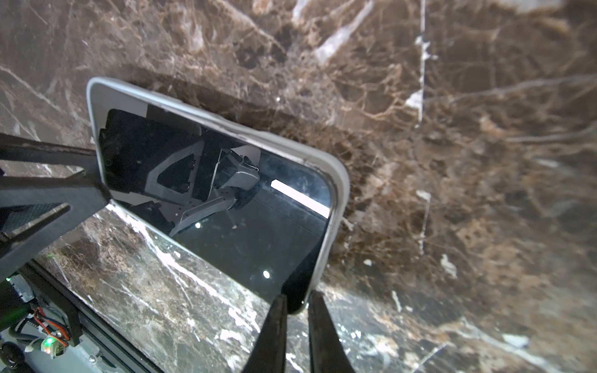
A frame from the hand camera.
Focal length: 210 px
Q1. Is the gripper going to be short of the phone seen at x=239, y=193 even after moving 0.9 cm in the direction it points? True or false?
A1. True.

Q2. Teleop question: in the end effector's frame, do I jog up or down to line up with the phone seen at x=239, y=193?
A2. Up.

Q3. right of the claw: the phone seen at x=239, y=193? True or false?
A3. False.

